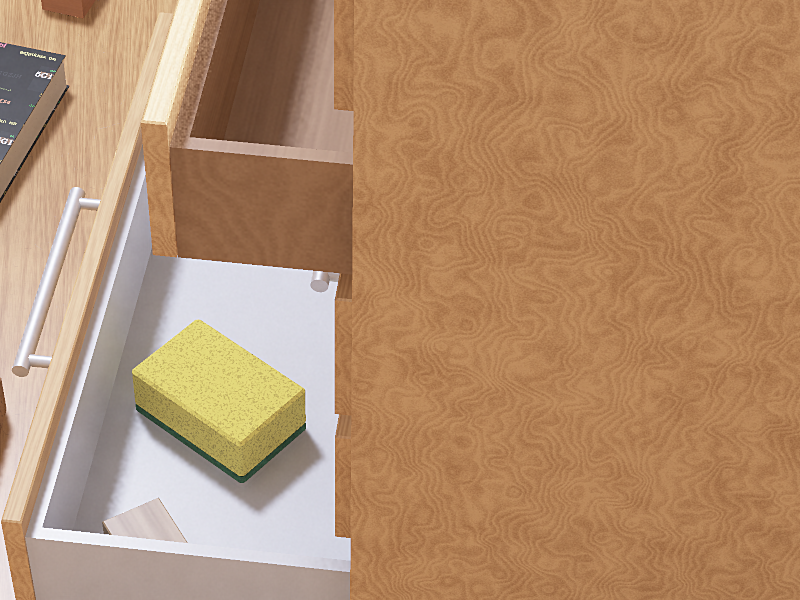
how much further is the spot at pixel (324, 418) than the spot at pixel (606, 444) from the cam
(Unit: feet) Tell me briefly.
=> The spot at pixel (324, 418) is farther by 1.0 ft.
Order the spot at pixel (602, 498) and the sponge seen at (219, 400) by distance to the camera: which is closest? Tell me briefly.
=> It's the spot at pixel (602, 498).
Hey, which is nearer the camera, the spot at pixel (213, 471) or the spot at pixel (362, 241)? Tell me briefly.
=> The spot at pixel (362, 241) is in front.
